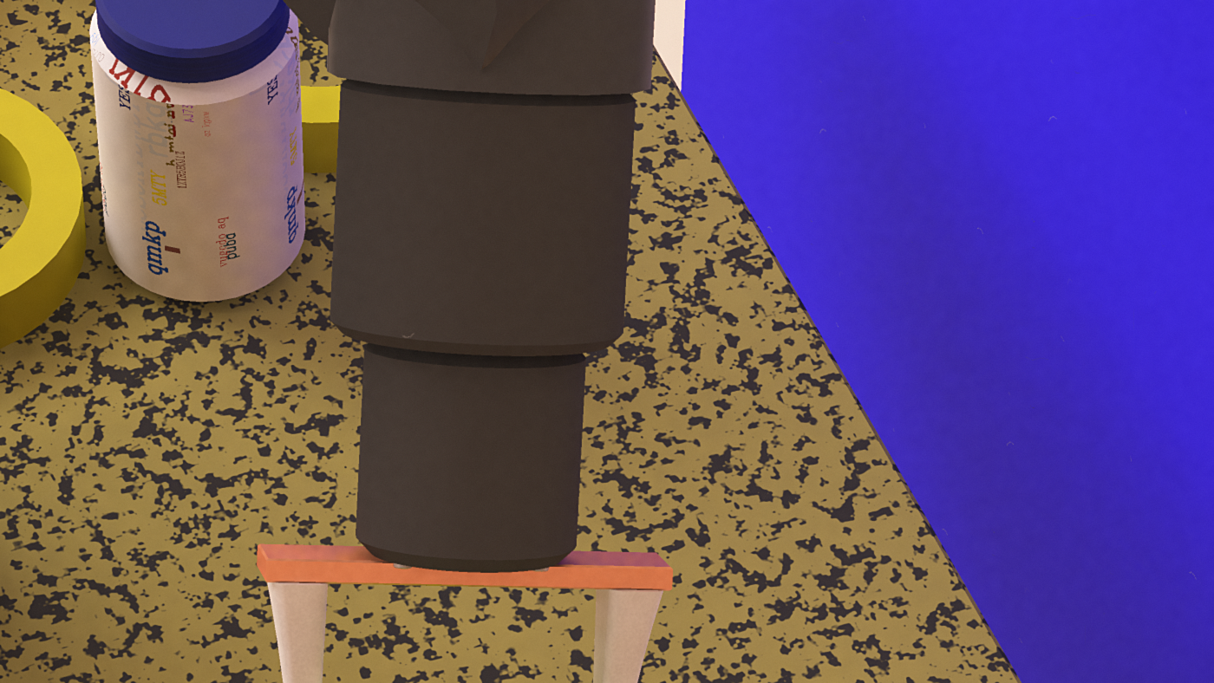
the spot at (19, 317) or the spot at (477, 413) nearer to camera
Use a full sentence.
Of the spot at (19, 317) and the spot at (477, 413), nearest the camera position is the spot at (477, 413).
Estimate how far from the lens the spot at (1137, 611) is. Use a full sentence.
Along the camera's viewing axis, the spot at (1137, 611) is 1.80 m out.
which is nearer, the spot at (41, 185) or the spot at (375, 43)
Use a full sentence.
From the camera's viewpoint, the closer of the spot at (41, 185) and the spot at (375, 43) is the spot at (375, 43).
